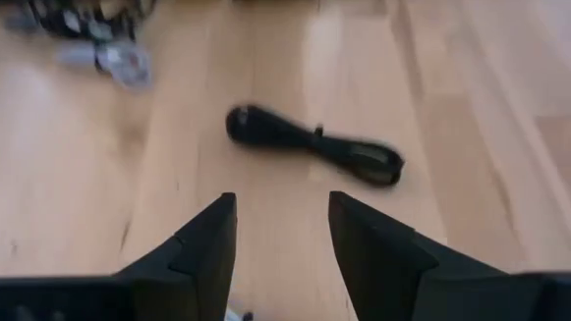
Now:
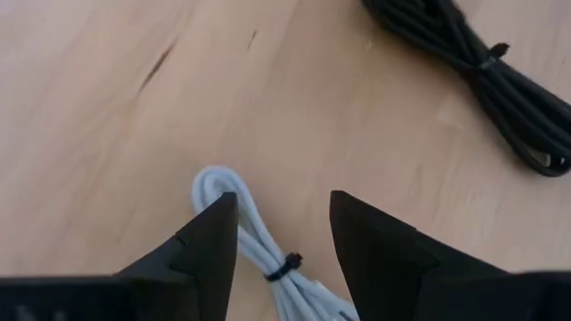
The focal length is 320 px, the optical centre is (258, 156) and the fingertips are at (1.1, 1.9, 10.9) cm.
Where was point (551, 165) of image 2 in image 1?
[392, 178]
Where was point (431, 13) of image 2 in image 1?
[272, 127]
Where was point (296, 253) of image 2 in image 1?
[249, 312]
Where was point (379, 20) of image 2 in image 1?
[246, 143]
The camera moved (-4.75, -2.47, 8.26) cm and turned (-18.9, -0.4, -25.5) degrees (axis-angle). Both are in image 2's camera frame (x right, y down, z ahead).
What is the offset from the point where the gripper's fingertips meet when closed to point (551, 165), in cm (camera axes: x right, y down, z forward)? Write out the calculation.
In image 1: (392, 178)
Lens distortion: small
Corrected for the turn = (392, 178) rotated by (18.9, 0.4, 25.5) degrees = (395, 132)
Parallax in x = 395 - 551 = -156 px
Pixels from centre = 395 - 258 = 137 px
Depth = (focal length · move right - pixels from centre · move ahead) / parallax = (320 · (-4.75) - 137 · 8.26) / (-156) = (-1520 - 1131.62) / (-156) = -2651.62 / (-156) = 17.0 cm
Right of the camera ≈ 15.8 cm
Down from the camera ≈ 0.5 cm
Offset = (right, down, depth) - fingertips = (15.8, 0.5, 17.0) - (1.1, 1.9, 10.9) = (14.7, -1.4, 6.1) cm
Between the fingers? no
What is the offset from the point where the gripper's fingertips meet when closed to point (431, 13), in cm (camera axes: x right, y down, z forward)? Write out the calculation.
In image 1: (272, 127)
Lens distortion: small
Corrected for the turn = (272, 127) rotated by (18.9, 0.4, 25.5) degrees = (312, 27)
Parallax in x = 312 - 431 = -119 px
Pixels from centre = 312 - 258 = 54 px
Depth = (focal length · move right - pixels from centre · move ahead) / parallax = (320 · (-4.75) - 54 · 8.26) / (-119) = (-1520 - 446.04) / (-119) = -1966.04 / (-119) = 16.5 cm
Right of the camera = (x - centre x) · depth / focal length = (431 - 258) · 16.5 / 320 = 8.9 cm
Down from the camera = (y - centre y) · depth / focal length = (13 - 156) · 16.5 / 320 = -7.4 cm
Offset = (right, down, depth) - fingertips = (8.9, -7.4, 16.5) - (1.1, 1.9, 10.9) = (7.8, -9.3, 5.6) cm
Between the fingers? no
